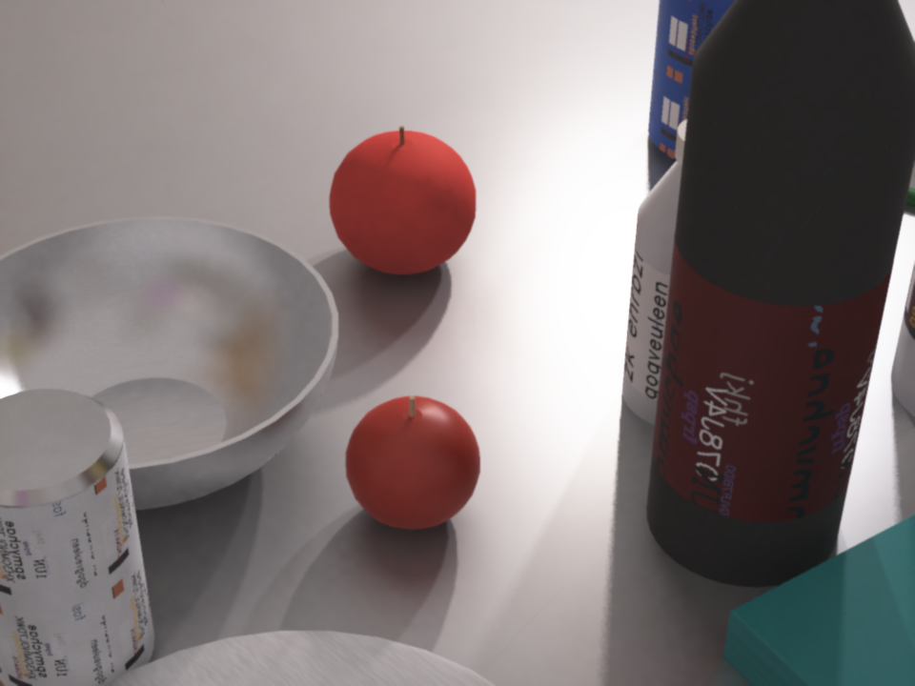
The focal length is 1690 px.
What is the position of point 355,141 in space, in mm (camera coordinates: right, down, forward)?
(-63, -124, 1037)

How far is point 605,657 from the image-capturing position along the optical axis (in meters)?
0.711

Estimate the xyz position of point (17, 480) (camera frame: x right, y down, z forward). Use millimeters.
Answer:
(-161, 50, 617)

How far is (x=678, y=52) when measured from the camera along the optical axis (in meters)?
0.974

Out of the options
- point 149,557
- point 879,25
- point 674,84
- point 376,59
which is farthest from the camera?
point 376,59

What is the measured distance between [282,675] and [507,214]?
1.213 feet

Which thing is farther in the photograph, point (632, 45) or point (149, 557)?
point (632, 45)

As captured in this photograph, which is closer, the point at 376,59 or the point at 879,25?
the point at 879,25

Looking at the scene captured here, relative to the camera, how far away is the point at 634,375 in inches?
32.48

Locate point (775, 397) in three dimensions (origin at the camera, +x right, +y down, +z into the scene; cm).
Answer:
(12.8, 2.2, 67.7)

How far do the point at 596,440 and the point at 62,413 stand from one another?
0.280 meters

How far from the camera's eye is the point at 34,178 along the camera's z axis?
1002 mm

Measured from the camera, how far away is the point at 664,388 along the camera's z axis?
2.362ft

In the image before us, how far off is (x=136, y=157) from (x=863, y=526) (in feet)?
1.621

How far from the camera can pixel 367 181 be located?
0.883 m

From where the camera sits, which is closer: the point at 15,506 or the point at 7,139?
the point at 15,506

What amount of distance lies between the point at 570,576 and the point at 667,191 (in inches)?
7.07

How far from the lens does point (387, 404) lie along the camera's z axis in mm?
759

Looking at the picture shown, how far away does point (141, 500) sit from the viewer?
0.729 meters

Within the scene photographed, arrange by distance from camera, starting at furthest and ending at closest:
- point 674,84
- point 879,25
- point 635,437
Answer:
point 674,84
point 635,437
point 879,25

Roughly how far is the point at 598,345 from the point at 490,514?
0.140 meters

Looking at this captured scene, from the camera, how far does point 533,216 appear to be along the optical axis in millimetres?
973

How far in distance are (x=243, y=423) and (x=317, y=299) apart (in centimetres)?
7.0
